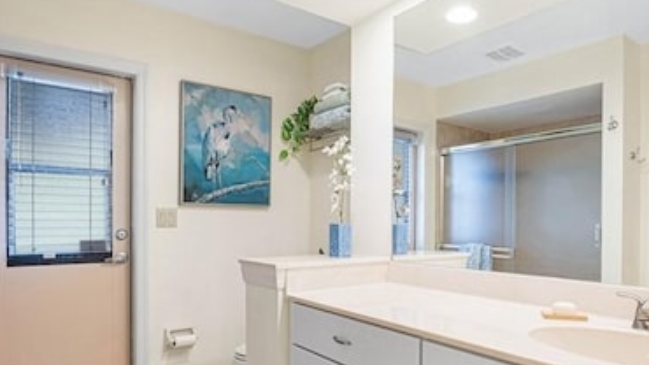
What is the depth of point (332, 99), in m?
2.57
